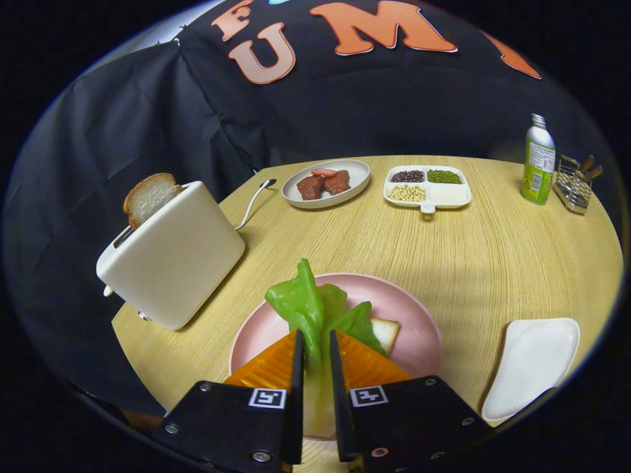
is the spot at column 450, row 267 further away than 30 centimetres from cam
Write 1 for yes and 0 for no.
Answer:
0
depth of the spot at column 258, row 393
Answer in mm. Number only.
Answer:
58
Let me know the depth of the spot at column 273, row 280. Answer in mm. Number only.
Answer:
303
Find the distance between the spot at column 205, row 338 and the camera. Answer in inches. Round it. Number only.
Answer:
10
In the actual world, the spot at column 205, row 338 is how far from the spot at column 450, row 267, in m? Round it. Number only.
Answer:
0.34
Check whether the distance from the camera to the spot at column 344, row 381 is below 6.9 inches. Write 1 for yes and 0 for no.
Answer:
1
